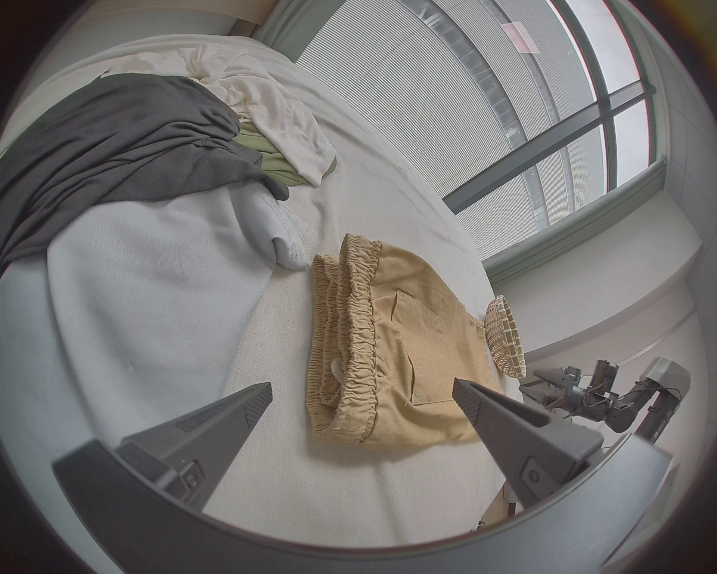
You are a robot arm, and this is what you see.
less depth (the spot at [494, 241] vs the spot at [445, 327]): The spot at [445, 327]
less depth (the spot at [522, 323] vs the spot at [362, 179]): The spot at [362, 179]
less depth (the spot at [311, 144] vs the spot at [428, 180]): The spot at [311, 144]
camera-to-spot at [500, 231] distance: 136.5 cm
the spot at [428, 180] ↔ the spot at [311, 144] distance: 121.3 cm
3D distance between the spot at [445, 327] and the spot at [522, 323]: 185.1 cm
